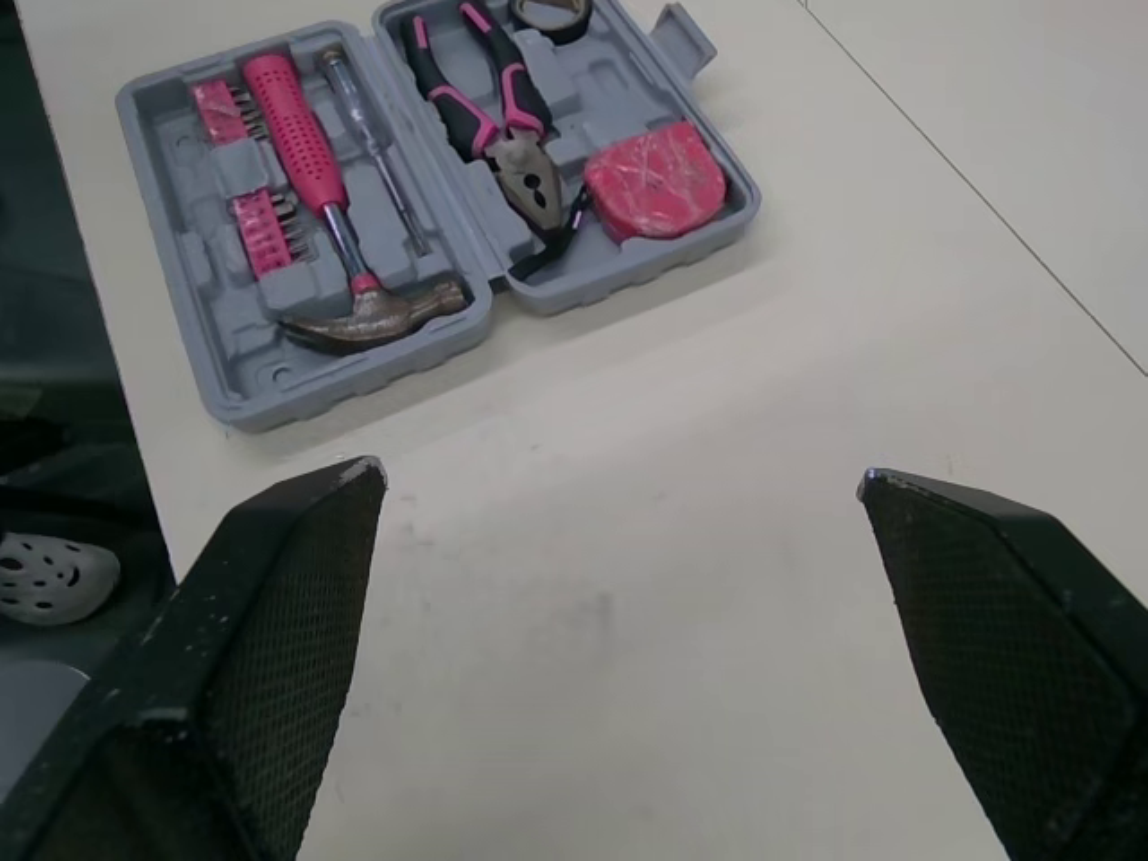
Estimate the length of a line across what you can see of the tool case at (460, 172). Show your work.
True span ≈ 25.0 cm
Endpoints: (164, 266), (693, 100)
Span in the image = √((693 − 164)² + (266 − 100)²) = 554 px
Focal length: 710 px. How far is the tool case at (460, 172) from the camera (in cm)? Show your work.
Distance = focal length × true span ÷ span in the image = 710 × 25.0 ÷ 554 = 32.0 cm
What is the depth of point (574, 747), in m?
0.243
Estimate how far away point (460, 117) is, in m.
0.330
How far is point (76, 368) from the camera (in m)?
0.428
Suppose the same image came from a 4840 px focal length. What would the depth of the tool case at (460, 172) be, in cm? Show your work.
Distance = focal length × true span ÷ span in the image = 4840 × 25.0 ÷ 554 = 218.4 cm
